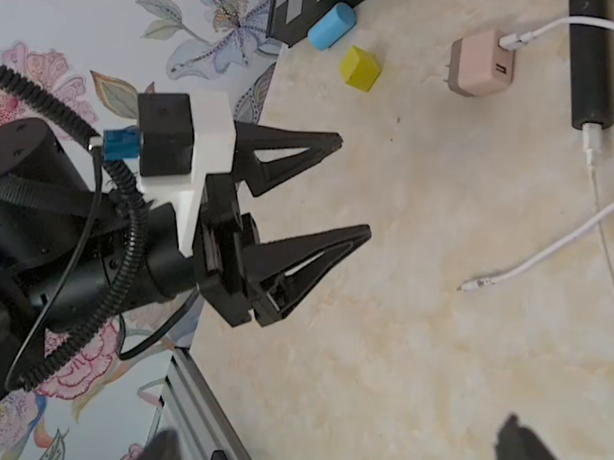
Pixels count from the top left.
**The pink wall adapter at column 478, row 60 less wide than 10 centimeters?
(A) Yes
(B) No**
(A)

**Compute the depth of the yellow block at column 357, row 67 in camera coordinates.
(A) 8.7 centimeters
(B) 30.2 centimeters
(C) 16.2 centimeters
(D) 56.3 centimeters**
(D)

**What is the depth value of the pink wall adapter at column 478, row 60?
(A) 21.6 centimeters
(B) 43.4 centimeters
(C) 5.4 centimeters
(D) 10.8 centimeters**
(B)

